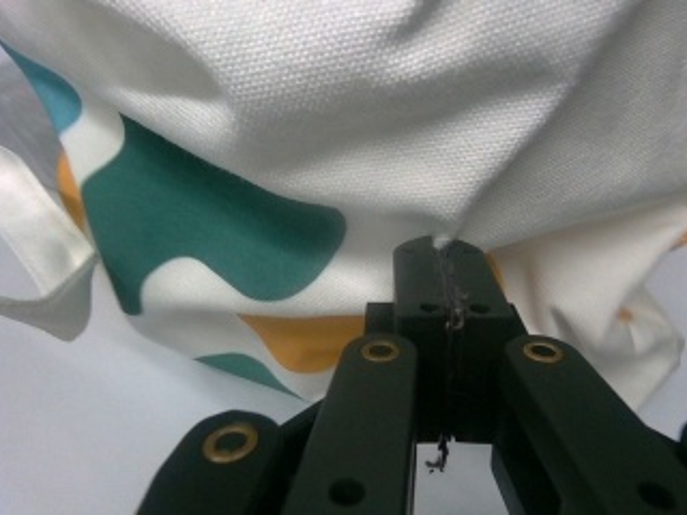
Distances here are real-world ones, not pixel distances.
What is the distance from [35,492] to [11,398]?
54mm

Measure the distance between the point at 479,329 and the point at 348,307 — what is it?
2.71 inches

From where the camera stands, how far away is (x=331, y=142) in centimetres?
9.7

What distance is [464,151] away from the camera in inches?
3.70

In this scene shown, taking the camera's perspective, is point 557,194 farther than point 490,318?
Yes

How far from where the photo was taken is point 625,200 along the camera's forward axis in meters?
0.113

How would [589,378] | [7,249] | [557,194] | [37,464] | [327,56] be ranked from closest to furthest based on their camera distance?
1. [589,378]
2. [327,56]
3. [557,194]
4. [37,464]
5. [7,249]

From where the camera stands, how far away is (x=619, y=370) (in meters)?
0.179

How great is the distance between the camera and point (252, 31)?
86 millimetres

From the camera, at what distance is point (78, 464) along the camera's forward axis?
0.681 ft

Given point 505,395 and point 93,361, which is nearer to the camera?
point 505,395

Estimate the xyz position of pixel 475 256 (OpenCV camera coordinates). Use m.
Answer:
(0.028, 0.000, 0.098)

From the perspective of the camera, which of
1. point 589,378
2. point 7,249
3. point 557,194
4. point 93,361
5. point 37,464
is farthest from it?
point 7,249

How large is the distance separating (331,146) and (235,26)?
2.8 cm

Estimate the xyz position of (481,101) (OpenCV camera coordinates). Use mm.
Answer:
(28, -32, 93)

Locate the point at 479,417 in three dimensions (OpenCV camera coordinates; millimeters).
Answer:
(24, 28, 80)

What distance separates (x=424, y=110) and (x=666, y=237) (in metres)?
0.099

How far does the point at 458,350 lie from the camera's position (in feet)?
0.255

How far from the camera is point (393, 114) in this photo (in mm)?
92

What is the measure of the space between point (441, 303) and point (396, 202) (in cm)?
3.1

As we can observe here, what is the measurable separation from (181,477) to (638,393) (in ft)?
0.651

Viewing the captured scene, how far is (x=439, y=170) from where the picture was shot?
0.097 m

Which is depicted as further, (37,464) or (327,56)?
(37,464)
